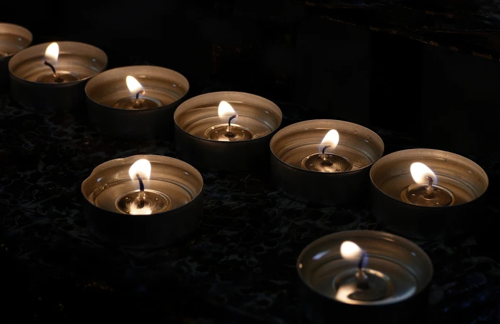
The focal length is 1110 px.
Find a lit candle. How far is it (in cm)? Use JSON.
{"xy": [363, 274], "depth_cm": 31.2}
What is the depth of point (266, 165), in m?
0.375
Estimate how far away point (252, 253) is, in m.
0.331
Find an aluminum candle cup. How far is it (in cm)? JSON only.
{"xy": [143, 201], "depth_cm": 34.7}
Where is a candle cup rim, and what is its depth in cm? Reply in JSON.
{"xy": [363, 234], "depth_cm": 32.3}
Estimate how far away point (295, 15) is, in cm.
40.6
